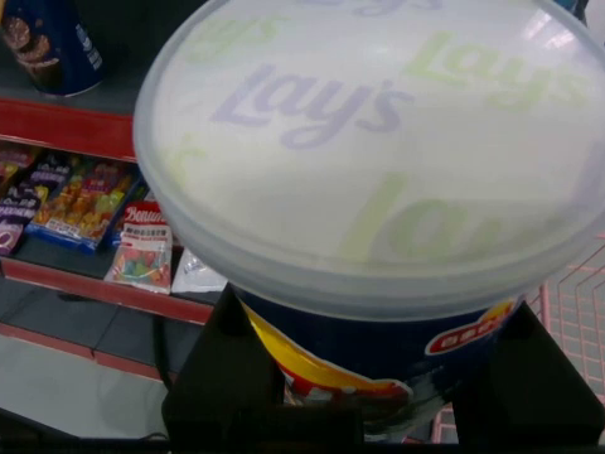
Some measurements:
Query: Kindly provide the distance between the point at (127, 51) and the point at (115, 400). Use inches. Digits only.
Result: 39.7
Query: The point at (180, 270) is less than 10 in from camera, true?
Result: No
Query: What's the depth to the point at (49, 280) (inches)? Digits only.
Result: 31.8
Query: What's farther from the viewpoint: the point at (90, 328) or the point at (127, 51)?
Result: point at (90, 328)
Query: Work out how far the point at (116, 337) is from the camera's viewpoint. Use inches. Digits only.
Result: 44.7
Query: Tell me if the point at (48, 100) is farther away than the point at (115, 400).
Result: No
